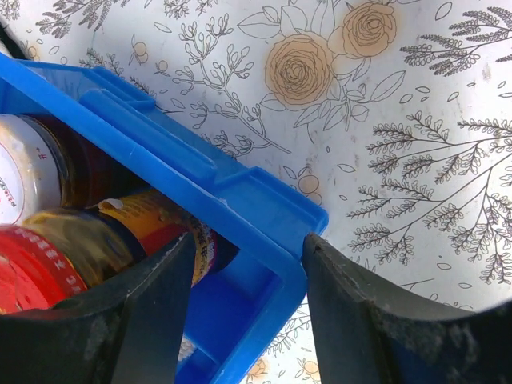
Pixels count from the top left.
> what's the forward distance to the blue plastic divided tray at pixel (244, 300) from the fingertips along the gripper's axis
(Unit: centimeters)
Roughly 1.3 cm.
